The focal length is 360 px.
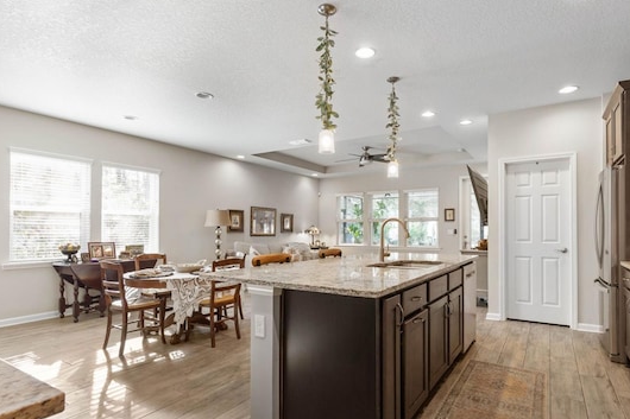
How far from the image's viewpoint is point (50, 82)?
12.8 ft

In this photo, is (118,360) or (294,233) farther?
(294,233)

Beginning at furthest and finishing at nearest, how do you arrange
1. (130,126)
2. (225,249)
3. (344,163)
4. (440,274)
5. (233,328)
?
(344,163), (225,249), (130,126), (233,328), (440,274)

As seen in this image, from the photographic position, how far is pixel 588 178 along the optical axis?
397 centimetres

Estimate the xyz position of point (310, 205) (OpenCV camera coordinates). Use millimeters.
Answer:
(-95, -85, 10102)

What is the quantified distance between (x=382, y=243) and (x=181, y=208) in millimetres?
4615

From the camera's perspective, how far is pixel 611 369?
2.80 m

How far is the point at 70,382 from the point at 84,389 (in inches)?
9.0

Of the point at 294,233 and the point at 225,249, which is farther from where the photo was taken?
the point at 294,233

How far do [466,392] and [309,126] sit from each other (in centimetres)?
399

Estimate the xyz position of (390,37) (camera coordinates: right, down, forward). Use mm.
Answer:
(594, -1336, 2846)

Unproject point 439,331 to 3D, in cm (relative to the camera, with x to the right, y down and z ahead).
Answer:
(88, 86, 246)

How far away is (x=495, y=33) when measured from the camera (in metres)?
2.75

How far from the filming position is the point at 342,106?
174 inches

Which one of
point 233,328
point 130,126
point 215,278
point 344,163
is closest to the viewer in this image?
point 215,278

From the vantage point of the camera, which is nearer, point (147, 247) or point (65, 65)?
point (65, 65)

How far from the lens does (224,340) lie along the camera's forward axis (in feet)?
12.7

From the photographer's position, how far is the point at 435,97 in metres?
4.09

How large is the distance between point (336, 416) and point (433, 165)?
7.30m

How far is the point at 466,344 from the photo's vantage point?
322 centimetres

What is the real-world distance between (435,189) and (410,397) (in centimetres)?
701

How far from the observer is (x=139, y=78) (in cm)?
375

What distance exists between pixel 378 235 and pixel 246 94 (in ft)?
19.8
